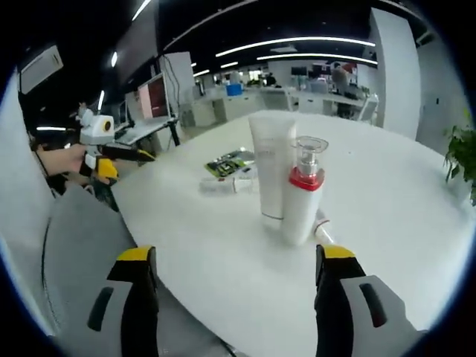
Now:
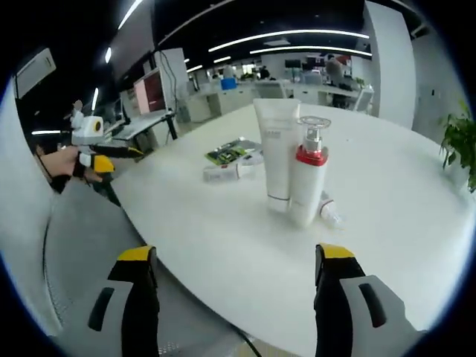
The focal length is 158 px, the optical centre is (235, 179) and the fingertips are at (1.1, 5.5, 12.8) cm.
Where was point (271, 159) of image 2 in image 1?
[265, 179]
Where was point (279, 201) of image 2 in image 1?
[273, 220]
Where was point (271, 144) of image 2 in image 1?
[265, 164]
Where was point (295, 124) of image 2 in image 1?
[290, 146]
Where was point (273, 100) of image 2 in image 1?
[271, 115]
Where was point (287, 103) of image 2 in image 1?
[284, 121]
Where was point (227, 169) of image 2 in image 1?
[224, 182]
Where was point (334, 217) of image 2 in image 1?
[328, 237]
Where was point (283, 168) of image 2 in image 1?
[277, 188]
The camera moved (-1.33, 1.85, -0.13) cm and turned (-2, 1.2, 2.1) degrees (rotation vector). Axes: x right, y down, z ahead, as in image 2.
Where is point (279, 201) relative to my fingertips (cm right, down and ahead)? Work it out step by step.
Same point in image 1: (273, 220)
Lens distortion: small
Without the rotation = (273, 220) rotated by (2, -1.2, -2.1) degrees = (271, 213)
Parallax in y = 213 - 201 = 12 px
Pixels from centre = 213 - 179 = 34 px
Depth = (focal length · move down - pixels from centre · move ahead) / parallax = (158 · 1.85 - 34 · (-0.13)) / 12 = (292.3 - (-4.42)) / 12 = 296.72 / 12 = 24.7 cm
Right of the camera ≈ 7.1 cm
Down from the camera ≈ 3.7 cm
From the fingertips = (right, down, depth) - fingertips = (7.1, 3.7, 24.7) - (1.1, 5.5, 12.8) = (6.0, -1.8, 11.9) cm
Between the fingers? no
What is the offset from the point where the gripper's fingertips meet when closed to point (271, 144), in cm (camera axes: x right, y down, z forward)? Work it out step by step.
Same point in image 1: (265, 164)
Lens distortion: too large to triangulate
Depth ≈ 20.2 cm
Right of the camera ≈ 4.7 cm
Down from the camera ≈ -4.6 cm
From the fingertips = (right, down, depth) - fingertips = (4.7, -4.6, 20.2) - (1.1, 5.5, 12.8) = (3.6, -10.1, 7.4) cm
Between the fingers? no
